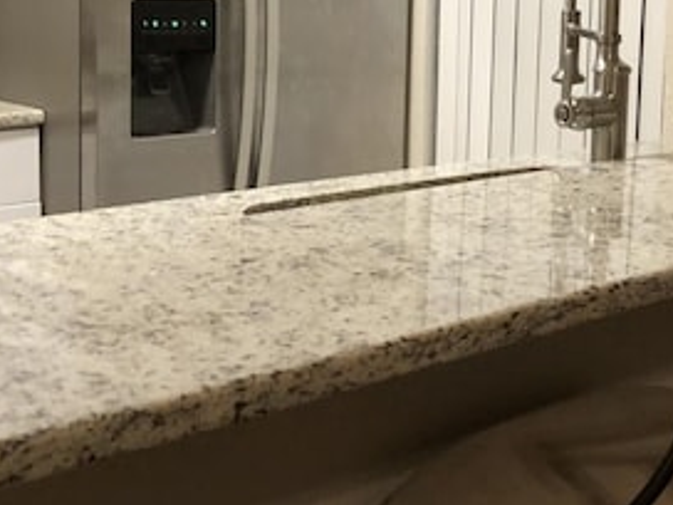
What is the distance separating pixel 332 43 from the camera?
345 cm

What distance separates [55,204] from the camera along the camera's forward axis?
3.21 meters

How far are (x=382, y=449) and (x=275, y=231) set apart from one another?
0.24 m

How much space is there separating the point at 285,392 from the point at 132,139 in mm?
2241

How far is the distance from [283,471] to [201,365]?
38 cm

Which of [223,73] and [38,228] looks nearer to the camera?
[38,228]

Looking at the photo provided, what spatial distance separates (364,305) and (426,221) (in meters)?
0.36

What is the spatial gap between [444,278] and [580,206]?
40cm

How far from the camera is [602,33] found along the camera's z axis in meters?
1.96

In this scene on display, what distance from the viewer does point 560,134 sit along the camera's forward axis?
132 inches

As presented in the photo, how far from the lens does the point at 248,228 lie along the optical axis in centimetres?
139

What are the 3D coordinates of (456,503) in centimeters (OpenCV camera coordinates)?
(11, 23, 125)

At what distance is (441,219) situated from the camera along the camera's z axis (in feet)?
4.78

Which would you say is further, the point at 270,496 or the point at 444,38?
the point at 444,38

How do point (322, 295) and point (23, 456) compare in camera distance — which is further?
point (322, 295)

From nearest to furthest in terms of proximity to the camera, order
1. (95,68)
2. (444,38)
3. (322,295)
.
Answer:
(322,295) → (95,68) → (444,38)

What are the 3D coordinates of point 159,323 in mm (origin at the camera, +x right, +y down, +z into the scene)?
(-133, 52, 1050)

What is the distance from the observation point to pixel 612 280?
1166mm

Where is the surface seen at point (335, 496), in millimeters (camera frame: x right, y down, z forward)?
(1, 237, 1347)

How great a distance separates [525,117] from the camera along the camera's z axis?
3424 millimetres

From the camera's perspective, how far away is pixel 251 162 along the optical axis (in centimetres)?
331

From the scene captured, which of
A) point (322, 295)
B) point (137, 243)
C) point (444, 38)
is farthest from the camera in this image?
point (444, 38)

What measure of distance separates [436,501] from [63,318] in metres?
0.41
